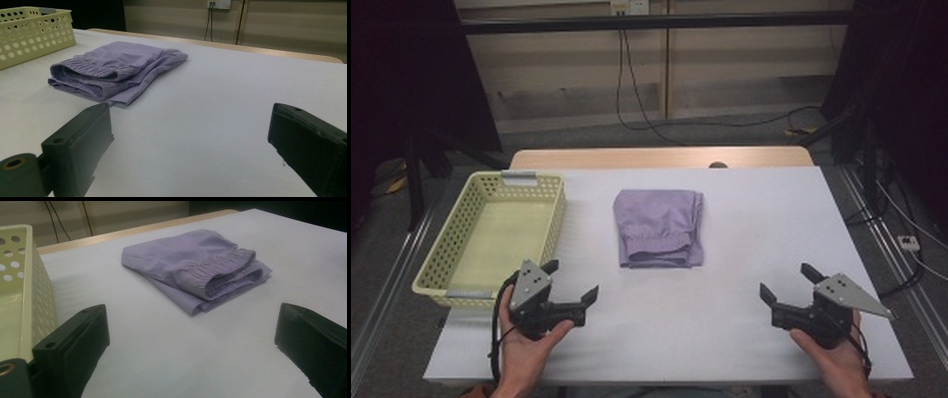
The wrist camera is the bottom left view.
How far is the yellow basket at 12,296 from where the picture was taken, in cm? ~25.2 cm
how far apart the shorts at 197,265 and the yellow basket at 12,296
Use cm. ~25.9 cm
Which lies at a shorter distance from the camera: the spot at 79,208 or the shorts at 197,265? The shorts at 197,265
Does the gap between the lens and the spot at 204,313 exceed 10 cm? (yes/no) Yes
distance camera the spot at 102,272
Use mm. ~306 mm
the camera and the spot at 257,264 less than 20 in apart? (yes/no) Yes
